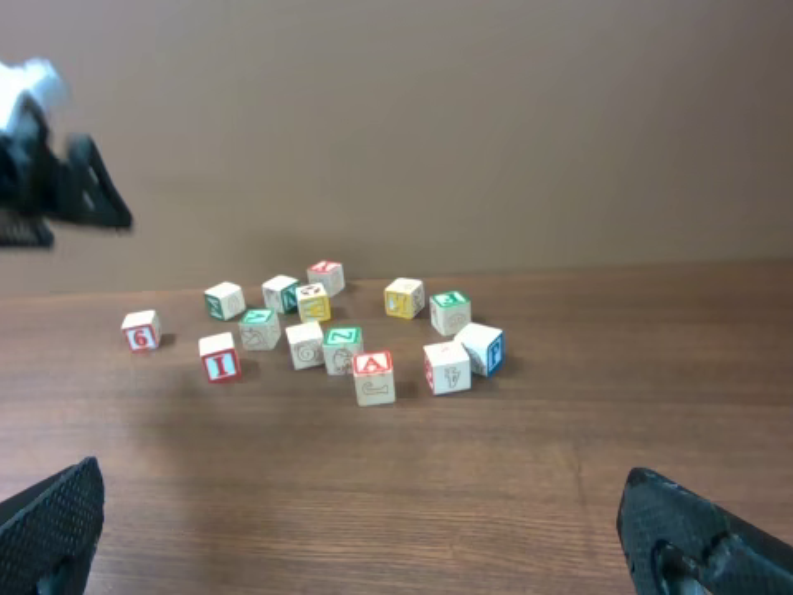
The correct sideways move for the gripper to avoid the plain whitish cube at x=303, y=333 is to the right.
The stray cube at x=478, y=337, when compared with the plain whitish cube at x=303, y=333 in the photo, sits on the right.
The gripper backs away from the green-faced cube at x=342, y=344 by moving to the right.
